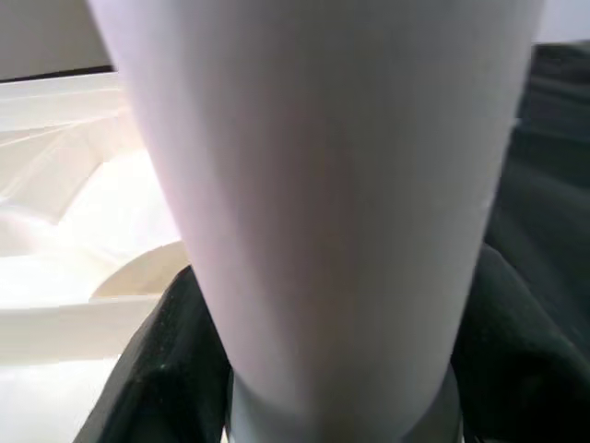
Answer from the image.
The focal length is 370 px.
The leg at column 322, row 184 appears at a camera distance of 4.9 centimeters.
Along the camera's viewing axis, the spot at column 452, row 220 is 5.5 centimeters out.
Looking at the spot at column 365, row 21 and the spot at column 511, row 305, what sits nearer the lens is the spot at column 365, row 21.
